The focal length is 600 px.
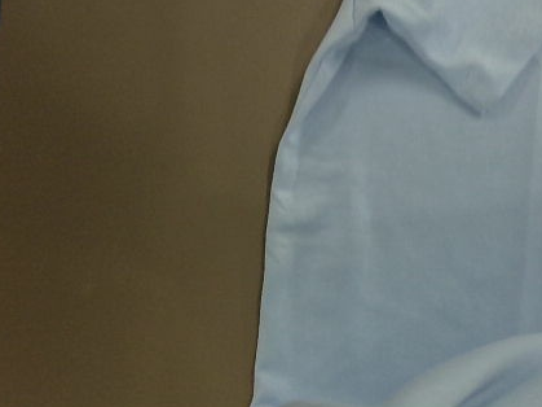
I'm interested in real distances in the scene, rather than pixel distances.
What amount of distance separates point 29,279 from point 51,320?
2.4 cm

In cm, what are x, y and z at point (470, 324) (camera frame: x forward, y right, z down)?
(30.2, 10.2, 6.2)

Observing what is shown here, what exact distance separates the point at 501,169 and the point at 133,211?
192 millimetres

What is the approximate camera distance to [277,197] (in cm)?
31.4

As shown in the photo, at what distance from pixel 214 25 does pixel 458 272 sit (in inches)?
7.18

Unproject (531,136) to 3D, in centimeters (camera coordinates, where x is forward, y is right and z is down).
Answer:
(30.6, 13.6, -3.5)

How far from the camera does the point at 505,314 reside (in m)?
0.302

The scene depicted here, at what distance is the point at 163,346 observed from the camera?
1.023ft

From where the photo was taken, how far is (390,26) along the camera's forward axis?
312mm

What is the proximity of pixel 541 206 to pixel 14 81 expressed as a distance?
28.2 cm

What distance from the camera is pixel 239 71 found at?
0.319 metres

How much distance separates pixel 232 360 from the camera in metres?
0.309

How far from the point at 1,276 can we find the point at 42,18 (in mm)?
136

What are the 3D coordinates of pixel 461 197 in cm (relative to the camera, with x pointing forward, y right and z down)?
(30.6, 9.9, -0.3)

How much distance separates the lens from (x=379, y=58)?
31.3cm

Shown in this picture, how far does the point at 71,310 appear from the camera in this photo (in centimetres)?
31.6

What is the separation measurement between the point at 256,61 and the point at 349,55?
0.049 meters

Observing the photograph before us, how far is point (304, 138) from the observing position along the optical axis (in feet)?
1.034
